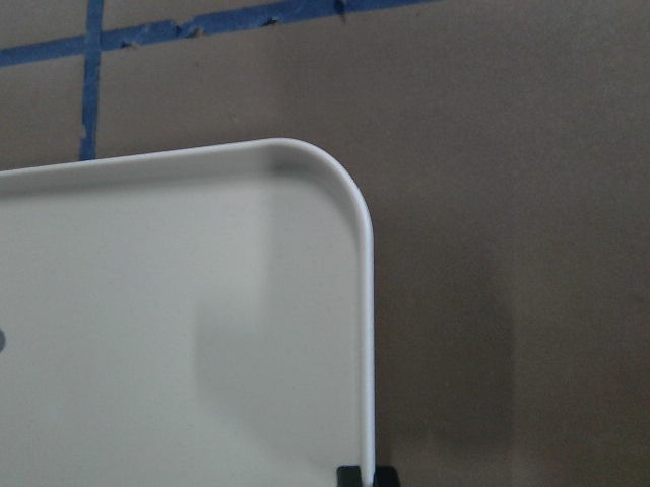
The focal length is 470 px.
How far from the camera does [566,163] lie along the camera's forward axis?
156 mm

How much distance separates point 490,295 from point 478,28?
0.312 ft

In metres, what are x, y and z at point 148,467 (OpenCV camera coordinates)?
(-0.075, 0.096, 0.198)

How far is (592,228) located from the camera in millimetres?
152

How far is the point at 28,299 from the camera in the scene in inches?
9.03

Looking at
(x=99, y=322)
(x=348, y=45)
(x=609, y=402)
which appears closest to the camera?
(x=609, y=402)

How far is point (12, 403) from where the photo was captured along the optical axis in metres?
0.225

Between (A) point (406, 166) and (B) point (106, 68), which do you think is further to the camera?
(B) point (106, 68)

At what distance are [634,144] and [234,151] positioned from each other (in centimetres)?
14.2

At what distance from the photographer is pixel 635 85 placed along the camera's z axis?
15.0 cm

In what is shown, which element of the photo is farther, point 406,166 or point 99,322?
point 99,322

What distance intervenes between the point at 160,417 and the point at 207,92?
0.142 meters

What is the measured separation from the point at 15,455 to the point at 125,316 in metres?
0.088

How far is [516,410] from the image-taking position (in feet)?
0.513

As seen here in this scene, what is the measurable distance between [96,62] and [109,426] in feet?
0.565

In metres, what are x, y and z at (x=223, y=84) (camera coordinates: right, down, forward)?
(-0.044, -0.068, 0.203)

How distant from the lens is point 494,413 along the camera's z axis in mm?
158

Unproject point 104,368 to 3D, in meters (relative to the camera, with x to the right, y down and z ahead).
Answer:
(-0.100, 0.057, 0.211)

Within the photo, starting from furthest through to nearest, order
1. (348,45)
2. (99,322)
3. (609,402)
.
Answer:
(99,322), (348,45), (609,402)

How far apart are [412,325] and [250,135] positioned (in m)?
0.102

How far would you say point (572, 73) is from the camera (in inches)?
6.15

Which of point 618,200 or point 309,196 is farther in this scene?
point 309,196

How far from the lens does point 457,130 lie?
16.8cm
